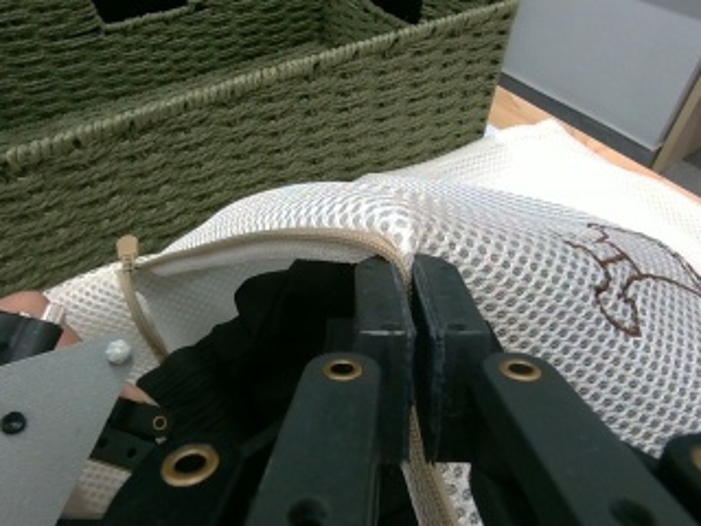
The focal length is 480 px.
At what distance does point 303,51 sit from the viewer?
52.3 cm

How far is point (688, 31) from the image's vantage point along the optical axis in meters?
1.11

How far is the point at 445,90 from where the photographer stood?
0.34 metres

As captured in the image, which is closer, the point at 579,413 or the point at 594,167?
the point at 579,413

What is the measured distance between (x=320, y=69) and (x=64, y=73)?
0.29m

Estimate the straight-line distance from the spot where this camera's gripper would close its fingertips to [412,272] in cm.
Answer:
1.1

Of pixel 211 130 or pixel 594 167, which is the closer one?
pixel 211 130

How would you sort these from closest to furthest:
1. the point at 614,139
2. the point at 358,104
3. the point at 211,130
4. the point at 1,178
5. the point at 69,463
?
the point at 69,463
the point at 1,178
the point at 211,130
the point at 358,104
the point at 614,139

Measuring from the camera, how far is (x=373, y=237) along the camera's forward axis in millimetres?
121

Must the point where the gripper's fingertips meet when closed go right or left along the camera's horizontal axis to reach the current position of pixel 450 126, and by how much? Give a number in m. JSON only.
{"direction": "right", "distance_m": 0.066}

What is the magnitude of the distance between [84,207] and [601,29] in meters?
1.43

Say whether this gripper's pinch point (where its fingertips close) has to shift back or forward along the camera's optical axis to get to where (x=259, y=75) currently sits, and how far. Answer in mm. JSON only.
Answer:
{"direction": "forward", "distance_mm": 138}

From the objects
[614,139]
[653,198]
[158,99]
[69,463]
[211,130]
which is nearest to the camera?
[69,463]

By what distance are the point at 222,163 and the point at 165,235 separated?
0.177 ft

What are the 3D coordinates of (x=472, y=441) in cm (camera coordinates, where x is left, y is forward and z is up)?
(-1.9, 7.4, -2.8)

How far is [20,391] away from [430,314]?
3.51 inches

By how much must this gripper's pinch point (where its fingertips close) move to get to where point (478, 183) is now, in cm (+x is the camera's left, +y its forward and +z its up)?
(-8.7, 25.2, 6.8)

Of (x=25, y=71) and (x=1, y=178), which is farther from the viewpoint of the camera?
(x=25, y=71)

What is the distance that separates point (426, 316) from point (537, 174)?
328 mm

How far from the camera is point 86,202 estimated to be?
24.0cm

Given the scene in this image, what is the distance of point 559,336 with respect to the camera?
0.13 m

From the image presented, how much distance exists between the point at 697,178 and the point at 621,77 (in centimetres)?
35.9

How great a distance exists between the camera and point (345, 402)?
0.06 meters

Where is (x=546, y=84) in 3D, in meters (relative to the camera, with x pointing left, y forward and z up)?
(-0.609, 1.458, 0.555)

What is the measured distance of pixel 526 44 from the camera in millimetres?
1445

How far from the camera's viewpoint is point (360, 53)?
27.6 centimetres

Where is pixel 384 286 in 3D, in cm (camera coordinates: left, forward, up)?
(-0.7, 9.4, -0.5)
